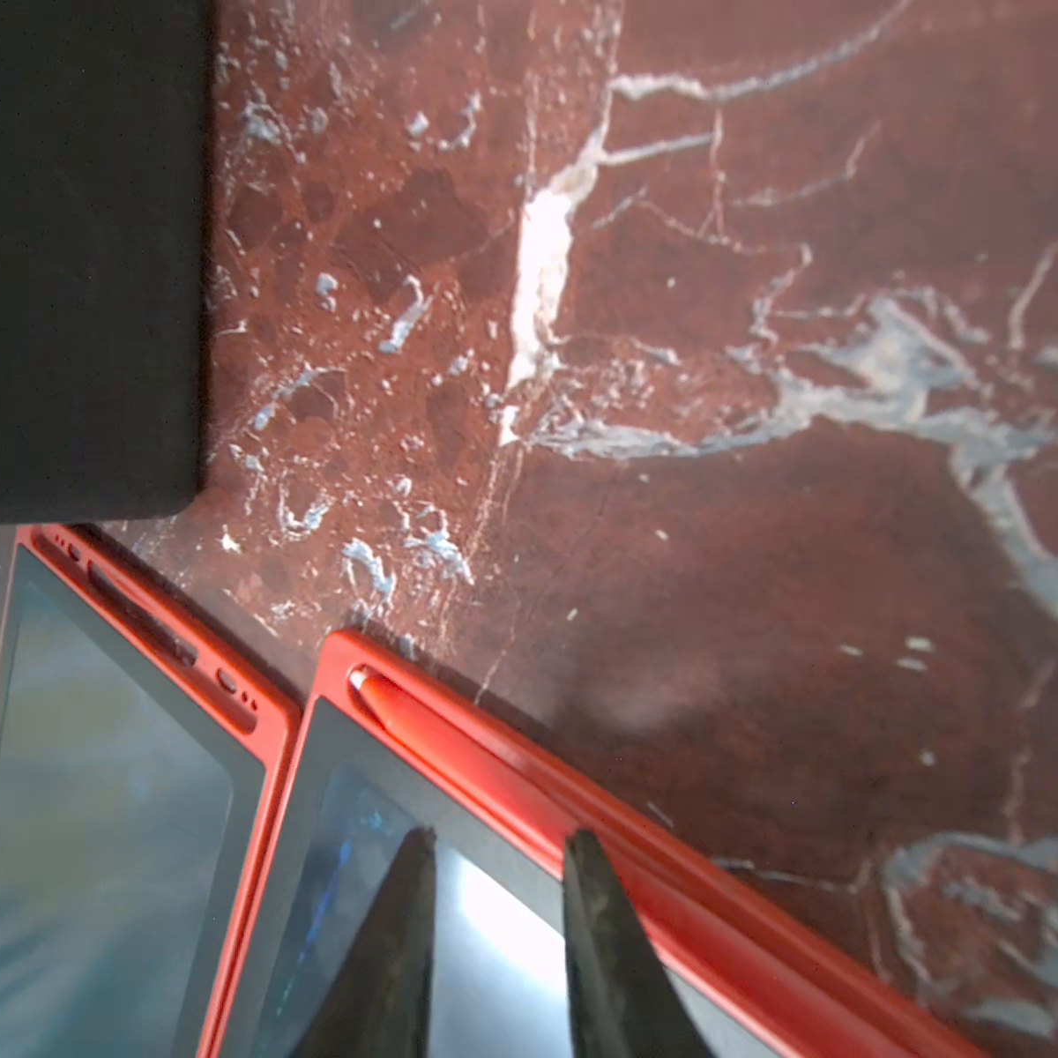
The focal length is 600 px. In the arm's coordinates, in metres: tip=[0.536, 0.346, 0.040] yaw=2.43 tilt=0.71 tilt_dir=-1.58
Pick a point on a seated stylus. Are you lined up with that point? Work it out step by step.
Seated stylus: pixel (460, 734)
Spot straight below the gripper: (533, 827)
Error right in the image ≈ -0.016 m
Error up in the image ≈ 0.013 m
Image right, in the arm's axes = (cos(yaw), sin(yaw)) = (cos(2.43), sin(2.43)) = (-0.757, 0.653)
Image up, in the arm's axes = (-sin(yaw), cos(yaw)) = (-0.653, -0.757)
Move = error right × image right + error up × image up = -0.016 × (-0.757, 0.653) + 0.013 × (-0.653, -0.757) = (0.004, -0.020) m
New position = tip + move = (0.536, 0.346) + (0.004, -0.020) = (0.540, 0.326) m
Length of the move = √(0.004² + (-0.020)²) = 0.02040 m
Lined up (within 0.02 m)? 0.02040 ≥ 0.02, so no
